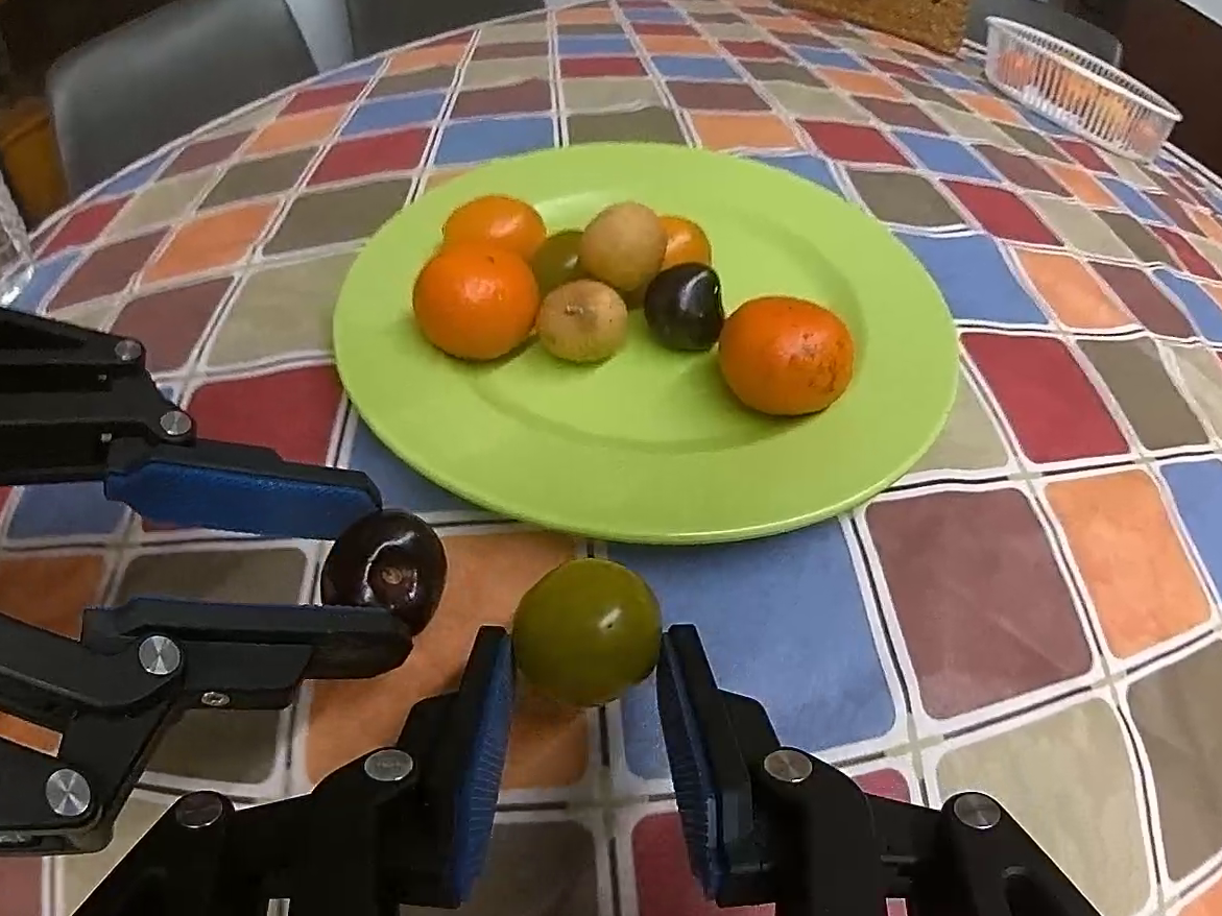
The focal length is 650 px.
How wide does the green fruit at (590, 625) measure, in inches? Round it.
I'd put it at 1in.

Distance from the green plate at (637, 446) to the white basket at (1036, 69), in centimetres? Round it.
Around 69cm, point to point.

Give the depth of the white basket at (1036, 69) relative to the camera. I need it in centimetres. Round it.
I'd estimate 46cm.

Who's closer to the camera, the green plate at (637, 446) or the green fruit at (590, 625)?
The green fruit, by the look of it.

